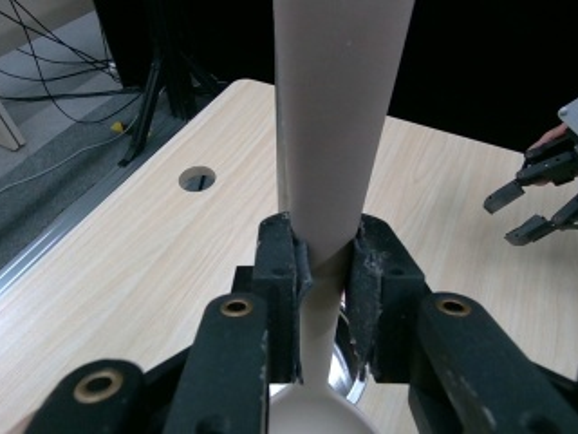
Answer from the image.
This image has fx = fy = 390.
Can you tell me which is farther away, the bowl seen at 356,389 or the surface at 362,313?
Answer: the bowl seen at 356,389
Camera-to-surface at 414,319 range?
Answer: 8 cm
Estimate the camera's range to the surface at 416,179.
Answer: 53 cm
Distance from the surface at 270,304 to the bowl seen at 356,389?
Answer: 30 cm
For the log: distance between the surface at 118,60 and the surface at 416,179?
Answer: 153 cm
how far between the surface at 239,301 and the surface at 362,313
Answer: 3 cm
